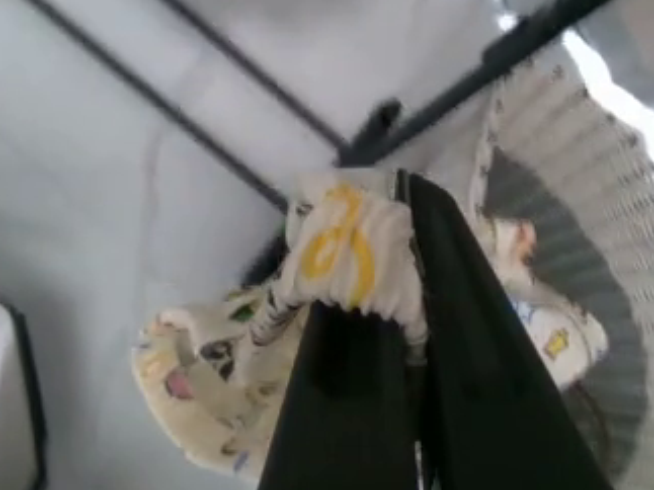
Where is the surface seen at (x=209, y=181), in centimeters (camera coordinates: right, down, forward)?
(-17.3, -9.5, 97.1)

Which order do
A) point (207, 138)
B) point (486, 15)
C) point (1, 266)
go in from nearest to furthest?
point (1, 266) < point (207, 138) < point (486, 15)

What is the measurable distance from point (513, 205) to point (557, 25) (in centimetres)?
35.1

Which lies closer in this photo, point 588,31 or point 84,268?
point 84,268

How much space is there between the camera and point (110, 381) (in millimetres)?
871

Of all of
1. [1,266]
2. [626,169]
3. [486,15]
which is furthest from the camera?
[486,15]

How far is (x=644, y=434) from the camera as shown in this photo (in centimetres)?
78.4

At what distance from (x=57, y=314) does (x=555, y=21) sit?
688 mm

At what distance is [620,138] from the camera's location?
0.703 metres

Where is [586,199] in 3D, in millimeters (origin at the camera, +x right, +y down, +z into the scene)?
(316, -56, 793)

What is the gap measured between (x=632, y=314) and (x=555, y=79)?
0.331 metres

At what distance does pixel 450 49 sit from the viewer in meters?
1.197

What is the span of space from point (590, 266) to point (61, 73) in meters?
0.764

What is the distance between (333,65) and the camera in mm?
1090

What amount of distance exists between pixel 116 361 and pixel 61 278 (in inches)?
5.15

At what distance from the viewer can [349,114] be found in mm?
1085

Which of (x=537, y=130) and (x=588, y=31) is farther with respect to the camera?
(x=588, y=31)

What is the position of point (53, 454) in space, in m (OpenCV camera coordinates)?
(-0.341, 0.261, 0.832)

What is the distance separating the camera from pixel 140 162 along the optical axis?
3.070 ft

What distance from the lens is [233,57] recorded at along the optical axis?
1019 millimetres

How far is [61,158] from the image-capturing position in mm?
893

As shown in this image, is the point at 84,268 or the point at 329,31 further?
the point at 329,31

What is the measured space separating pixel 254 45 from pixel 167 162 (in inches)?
9.73
